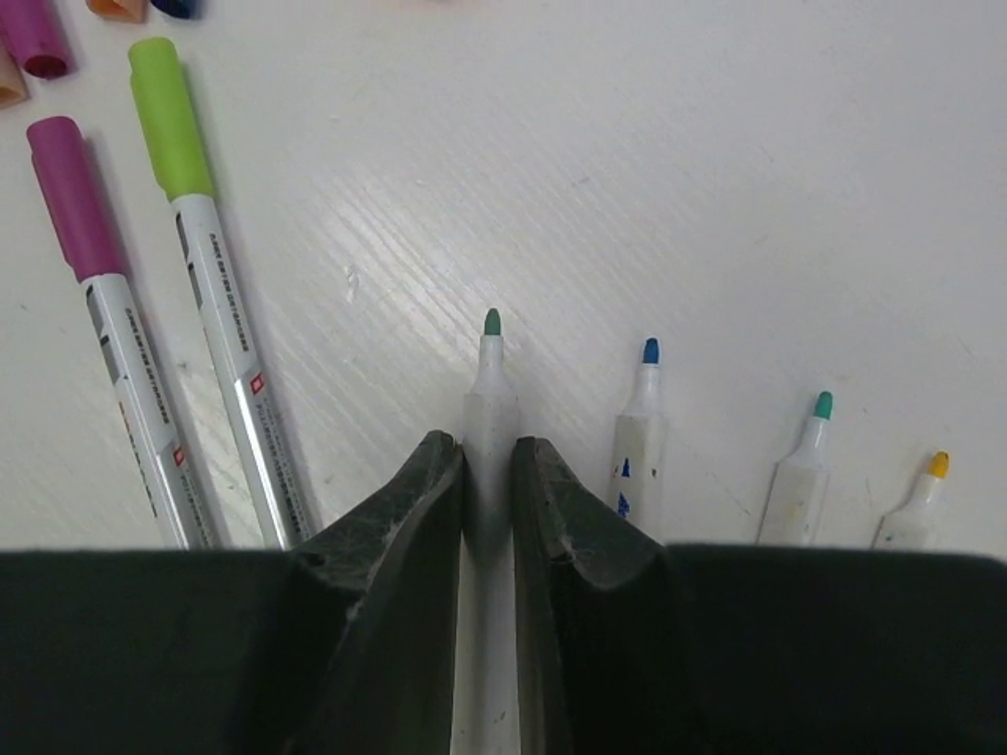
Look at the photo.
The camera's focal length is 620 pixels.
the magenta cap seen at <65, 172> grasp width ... 0.5 inches
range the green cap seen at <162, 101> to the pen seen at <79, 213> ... 1.4 inches
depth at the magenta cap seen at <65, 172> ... 5.9 inches
